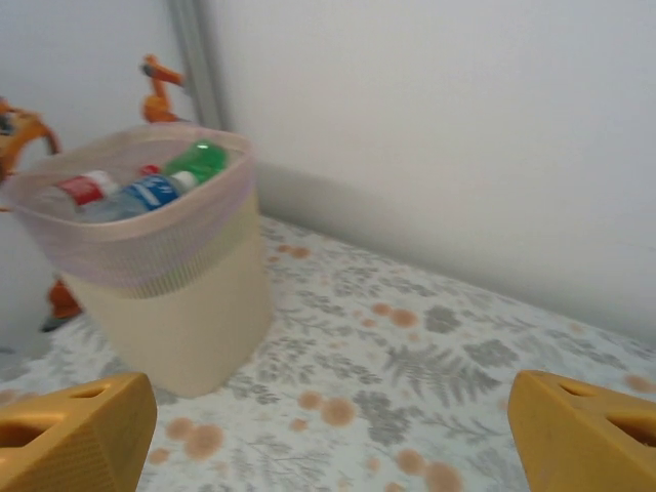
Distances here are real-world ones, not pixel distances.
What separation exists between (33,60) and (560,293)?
0.917 metres

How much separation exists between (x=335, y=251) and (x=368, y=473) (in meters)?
0.433

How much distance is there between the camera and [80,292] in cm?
48.1

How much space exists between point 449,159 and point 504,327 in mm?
282

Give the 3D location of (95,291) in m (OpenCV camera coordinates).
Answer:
(-0.268, 0.053, 0.461)

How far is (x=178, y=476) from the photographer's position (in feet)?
1.549

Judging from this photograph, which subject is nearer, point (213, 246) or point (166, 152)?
point (213, 246)

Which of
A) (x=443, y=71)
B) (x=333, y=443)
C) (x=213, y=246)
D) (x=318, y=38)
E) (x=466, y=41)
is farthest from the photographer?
(x=318, y=38)

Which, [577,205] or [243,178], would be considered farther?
[577,205]

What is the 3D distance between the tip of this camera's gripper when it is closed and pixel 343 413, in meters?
0.469

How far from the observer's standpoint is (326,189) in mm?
863

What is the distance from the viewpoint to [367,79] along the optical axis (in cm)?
67.9

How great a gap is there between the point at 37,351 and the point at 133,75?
1.670ft

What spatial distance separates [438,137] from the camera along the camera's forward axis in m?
0.657

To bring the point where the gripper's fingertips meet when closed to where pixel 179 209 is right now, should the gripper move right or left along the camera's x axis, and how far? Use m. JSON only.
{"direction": "left", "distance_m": 0.146}

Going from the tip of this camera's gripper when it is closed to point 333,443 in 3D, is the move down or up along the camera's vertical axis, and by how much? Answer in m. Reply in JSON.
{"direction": "down", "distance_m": 0.209}

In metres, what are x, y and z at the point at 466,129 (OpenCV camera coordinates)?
(0.214, -0.179, 0.624)

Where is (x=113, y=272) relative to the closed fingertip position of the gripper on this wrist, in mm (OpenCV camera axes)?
(-223, -6, 321)

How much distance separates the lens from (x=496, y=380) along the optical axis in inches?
21.49

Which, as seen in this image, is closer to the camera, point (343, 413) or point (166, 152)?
point (343, 413)

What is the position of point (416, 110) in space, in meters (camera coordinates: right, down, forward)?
(0.142, -0.219, 0.654)

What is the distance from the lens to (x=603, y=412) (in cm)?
7.0

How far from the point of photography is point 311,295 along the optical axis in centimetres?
71.3

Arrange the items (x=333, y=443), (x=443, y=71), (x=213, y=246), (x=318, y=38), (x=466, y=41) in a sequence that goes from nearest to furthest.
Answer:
(x=213, y=246), (x=333, y=443), (x=466, y=41), (x=443, y=71), (x=318, y=38)

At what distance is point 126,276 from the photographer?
1.359ft

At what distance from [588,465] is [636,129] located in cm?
58.1

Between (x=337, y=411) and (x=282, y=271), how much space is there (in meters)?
0.317
